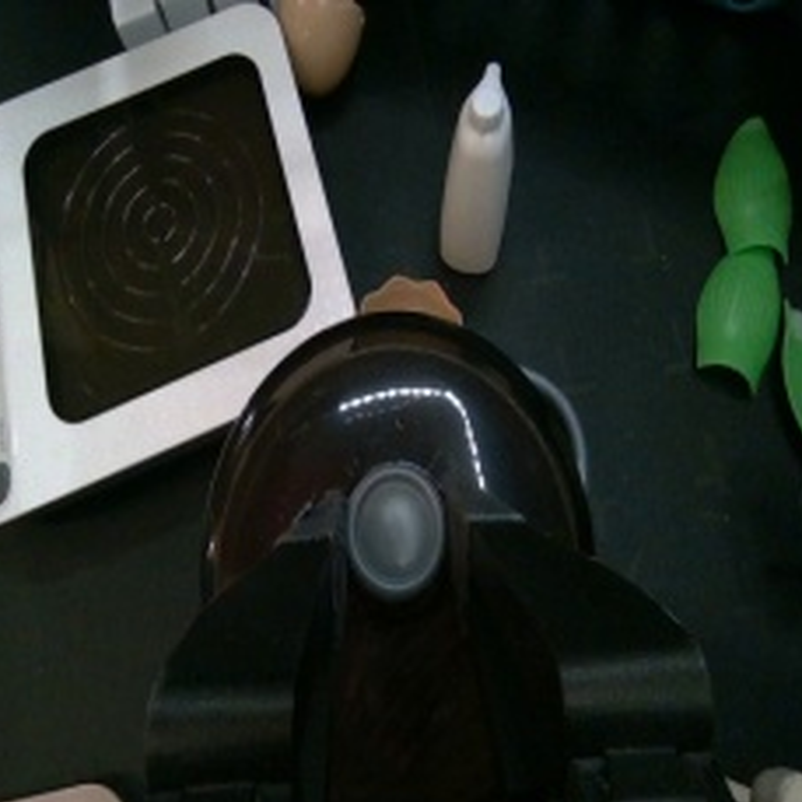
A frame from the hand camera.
**From this photo, how wide is the small white bottle, in cm?**
2.3 centimeters

**Find the depth of the small white bottle. [cm]**
20.5 centimeters

